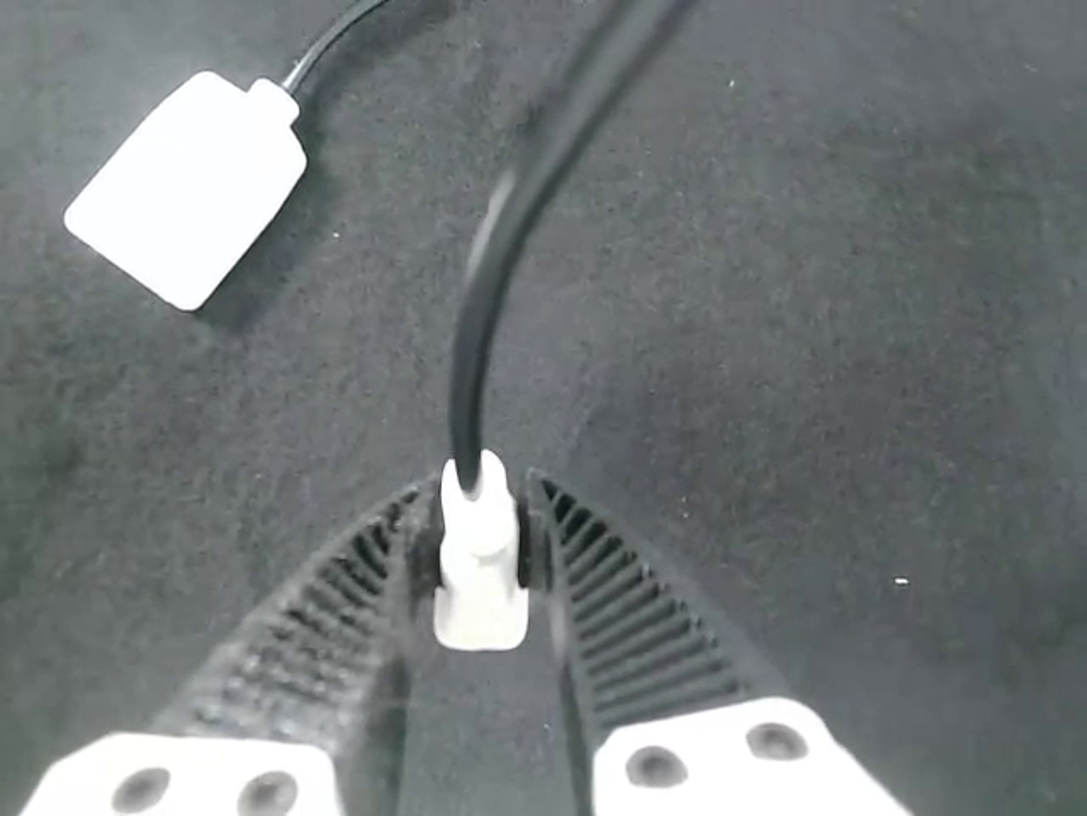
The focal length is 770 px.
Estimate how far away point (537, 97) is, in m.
0.195
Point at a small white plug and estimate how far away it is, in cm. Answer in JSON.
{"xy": [478, 572], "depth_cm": 12.1}
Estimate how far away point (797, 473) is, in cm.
18.0
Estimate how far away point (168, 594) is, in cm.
17.6
